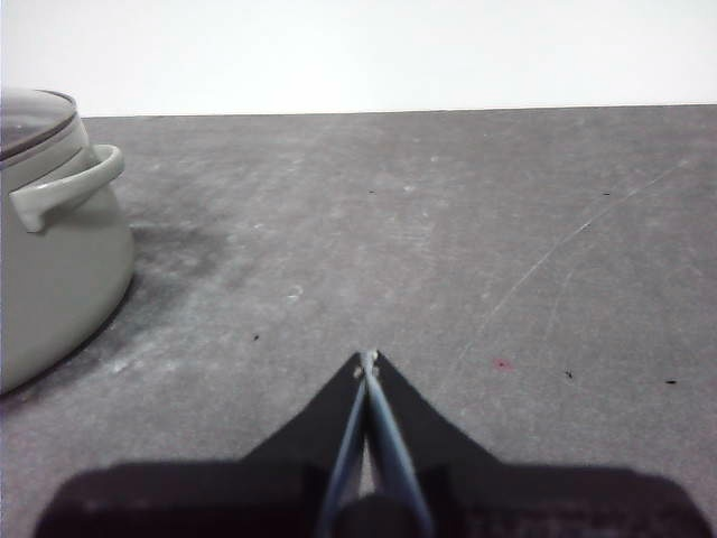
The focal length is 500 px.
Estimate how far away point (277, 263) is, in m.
0.42
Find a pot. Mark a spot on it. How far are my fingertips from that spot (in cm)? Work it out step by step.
Where the fingertips would meet: pixel (366, 365), depth ≈ 13.4 cm
Pot: pixel (49, 258), depth ≈ 28.9 cm
Ahead = object depth - fingertip depth = 28.9 - 13.4 = 15.5 cm
Right of the fingertips ≈ -18.0 cm
Down from the fingertips ≈ -3.1 cm
Distance = sqrt(ahead^2 + right^2 + down^2) = sqrt(15.5^2 + (-18.0)^2 + (-3.1)^2) = 24.0 cm
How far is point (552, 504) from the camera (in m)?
0.05
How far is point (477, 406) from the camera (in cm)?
27.5
